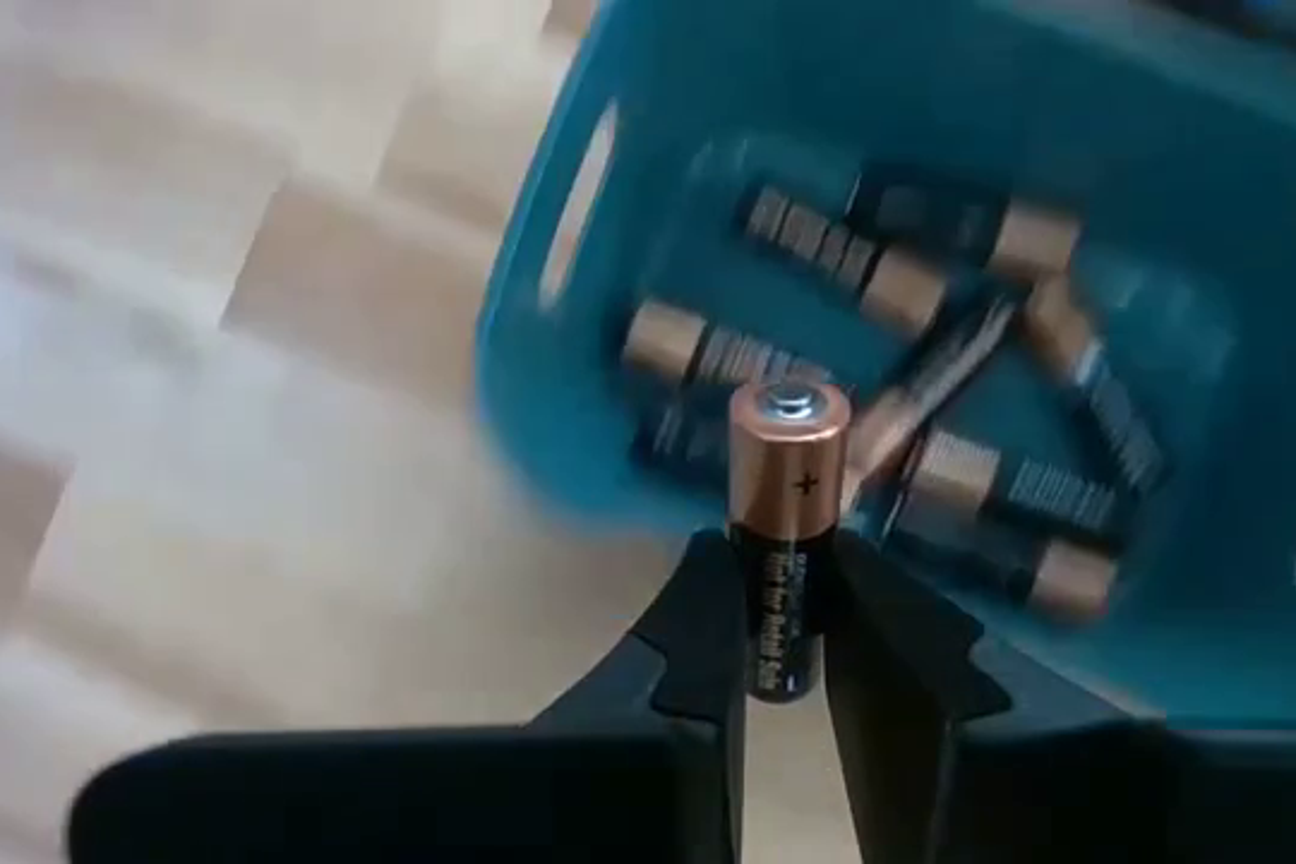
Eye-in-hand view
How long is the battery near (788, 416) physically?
40 mm

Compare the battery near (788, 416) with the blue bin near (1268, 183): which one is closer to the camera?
the battery

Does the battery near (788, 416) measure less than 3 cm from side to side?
yes

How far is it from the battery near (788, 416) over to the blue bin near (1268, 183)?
107 mm

